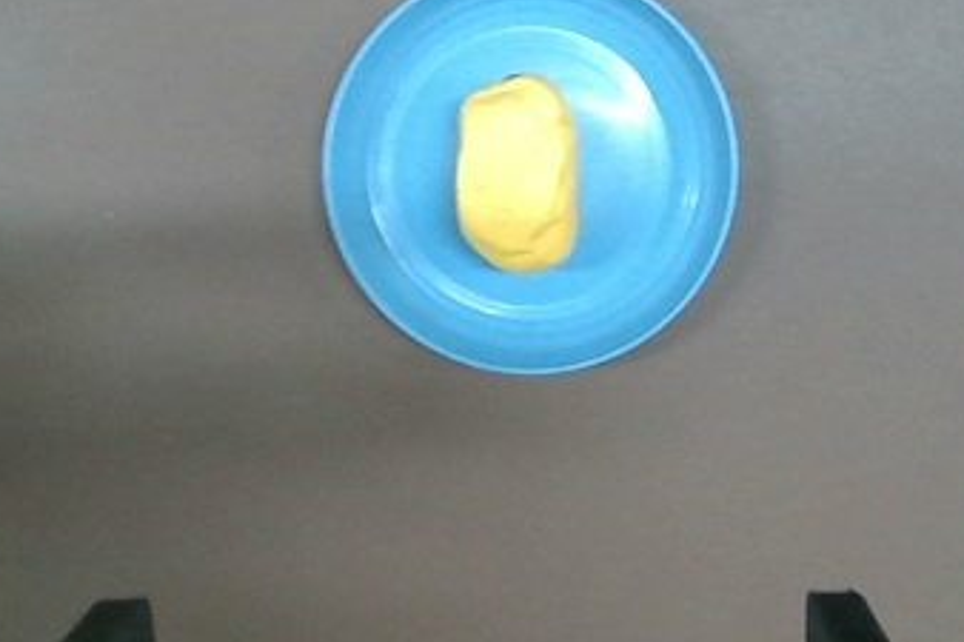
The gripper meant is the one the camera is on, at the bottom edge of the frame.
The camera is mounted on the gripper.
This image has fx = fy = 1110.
left or right from the fingertips to the blue plate at (657, 138):
Right.
axial distance tip to the yellow potato at (520, 135):
0.342 meters.
TCP approach offset of the blue plate at (657, 138):
0.381 meters.
the yellow potato at (520, 135) vertical offset from gripper line, end-effector frame:
0.055 meters up.
